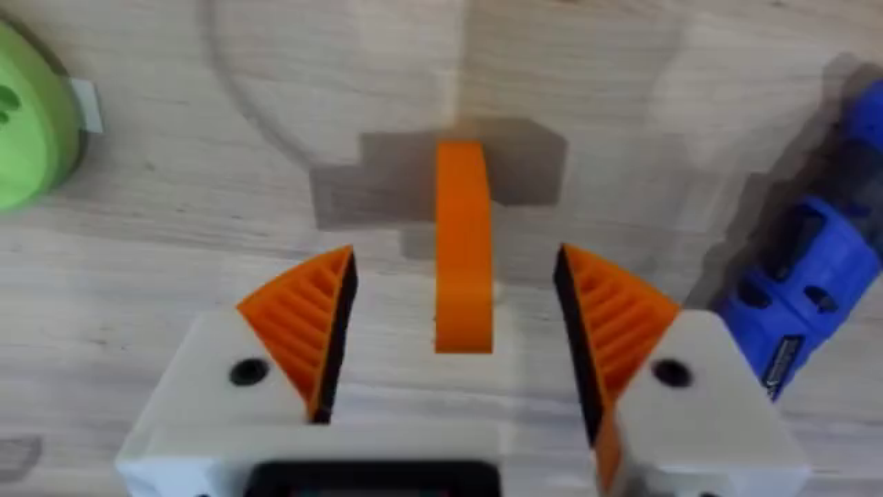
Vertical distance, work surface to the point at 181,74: 0 millimetres
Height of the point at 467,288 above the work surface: 77 millimetres
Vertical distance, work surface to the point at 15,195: 21 millimetres
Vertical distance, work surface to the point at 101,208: 0 millimetres
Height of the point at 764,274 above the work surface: 27 millimetres
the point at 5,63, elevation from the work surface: 19 millimetres
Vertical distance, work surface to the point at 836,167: 22 millimetres
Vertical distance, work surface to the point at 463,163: 25 millimetres
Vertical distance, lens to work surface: 208 millimetres
